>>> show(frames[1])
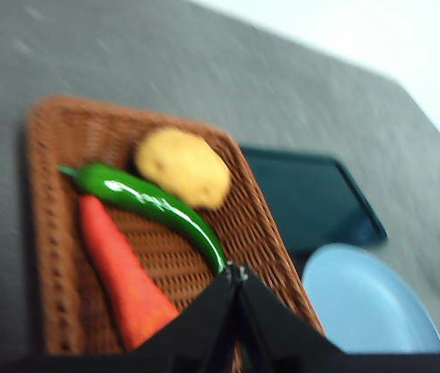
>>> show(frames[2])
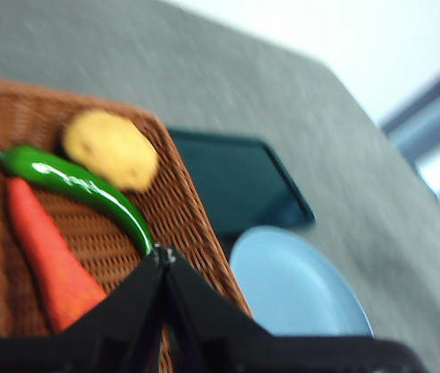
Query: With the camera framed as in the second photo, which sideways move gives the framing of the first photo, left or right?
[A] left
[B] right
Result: A
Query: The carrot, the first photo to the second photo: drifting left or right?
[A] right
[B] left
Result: B
